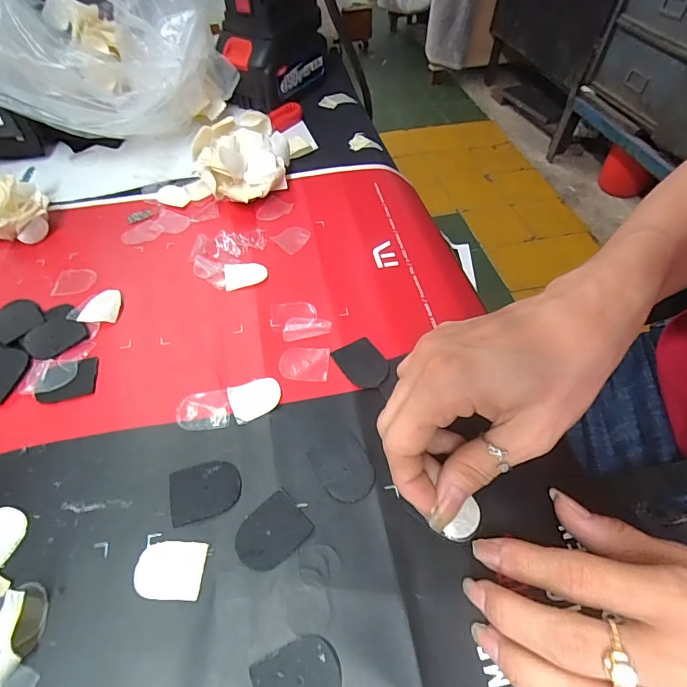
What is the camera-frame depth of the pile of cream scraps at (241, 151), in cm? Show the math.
Opposite edges: (192, 154), (289, 154)
Real span across the view: about 8.3 cm
Span in the image = 289 - 192 = 97 px
Focal length: about 440 px
Depth = focal length * real span / span in the image = 440 * 8.3 / 97 = 37.6 cm
